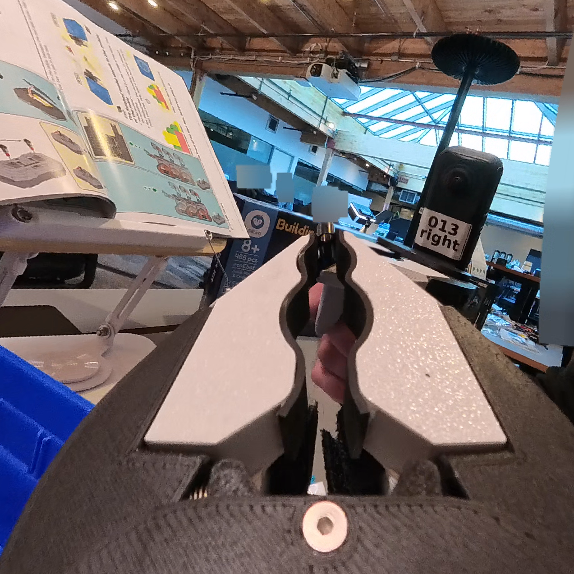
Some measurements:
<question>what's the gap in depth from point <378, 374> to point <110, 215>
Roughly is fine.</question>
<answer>0.26 m</answer>
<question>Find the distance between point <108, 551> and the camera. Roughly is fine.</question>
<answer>0.05 m</answer>
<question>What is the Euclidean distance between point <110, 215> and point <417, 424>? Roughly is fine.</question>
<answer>0.33 m</answer>
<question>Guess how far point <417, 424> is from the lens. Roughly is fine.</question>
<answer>0.06 m</answer>
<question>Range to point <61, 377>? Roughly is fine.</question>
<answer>0.39 m</answer>
